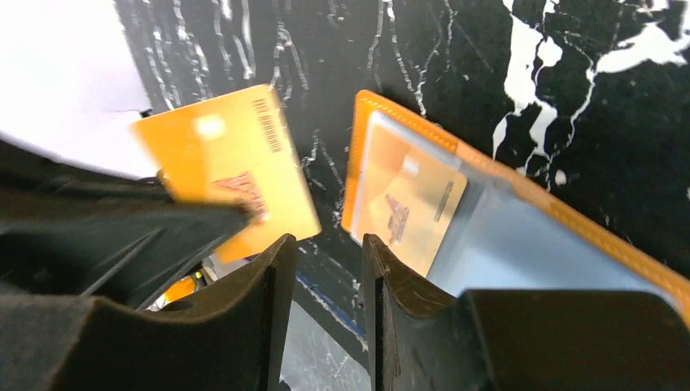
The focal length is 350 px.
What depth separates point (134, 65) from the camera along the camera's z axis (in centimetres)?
54.1

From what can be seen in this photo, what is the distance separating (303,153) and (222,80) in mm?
121

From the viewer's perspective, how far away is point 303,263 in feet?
1.164

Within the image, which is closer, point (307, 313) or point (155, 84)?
point (307, 313)

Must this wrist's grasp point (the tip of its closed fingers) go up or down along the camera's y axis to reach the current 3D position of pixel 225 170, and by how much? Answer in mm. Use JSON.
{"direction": "up", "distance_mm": 30}

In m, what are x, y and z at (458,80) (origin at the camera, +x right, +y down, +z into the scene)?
(0.045, -0.048, 0.141)

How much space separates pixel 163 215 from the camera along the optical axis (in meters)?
0.146

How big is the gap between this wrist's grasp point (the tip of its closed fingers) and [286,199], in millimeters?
31

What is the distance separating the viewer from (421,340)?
49mm

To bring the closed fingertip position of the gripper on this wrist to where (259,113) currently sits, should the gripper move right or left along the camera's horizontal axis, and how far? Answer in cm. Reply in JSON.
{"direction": "left", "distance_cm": 2.6}

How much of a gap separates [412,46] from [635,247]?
0.111 metres

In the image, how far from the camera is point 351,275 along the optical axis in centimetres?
28.9

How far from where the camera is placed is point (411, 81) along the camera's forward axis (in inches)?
6.24

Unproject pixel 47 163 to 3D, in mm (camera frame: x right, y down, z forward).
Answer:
(-124, -15, 145)

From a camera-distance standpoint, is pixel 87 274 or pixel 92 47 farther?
pixel 92 47

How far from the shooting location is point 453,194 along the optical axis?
15.5 cm

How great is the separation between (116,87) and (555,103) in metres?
0.636

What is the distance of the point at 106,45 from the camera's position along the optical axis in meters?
0.522

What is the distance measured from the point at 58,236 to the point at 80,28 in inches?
20.19

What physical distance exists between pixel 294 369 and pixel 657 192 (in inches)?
23.61

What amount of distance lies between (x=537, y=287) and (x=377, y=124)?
0.327ft

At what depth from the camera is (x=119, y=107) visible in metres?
0.574

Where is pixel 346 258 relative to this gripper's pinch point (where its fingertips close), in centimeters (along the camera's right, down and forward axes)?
(0.8, 2.9, 12.9)

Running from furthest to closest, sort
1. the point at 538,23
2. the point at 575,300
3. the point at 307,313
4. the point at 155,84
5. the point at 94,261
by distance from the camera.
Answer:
the point at 155,84 > the point at 307,313 > the point at 94,261 > the point at 538,23 > the point at 575,300

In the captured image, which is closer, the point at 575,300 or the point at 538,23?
the point at 575,300

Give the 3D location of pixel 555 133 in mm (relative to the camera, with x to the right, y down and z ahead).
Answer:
(73, -23, 122)

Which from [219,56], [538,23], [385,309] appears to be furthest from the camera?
[219,56]
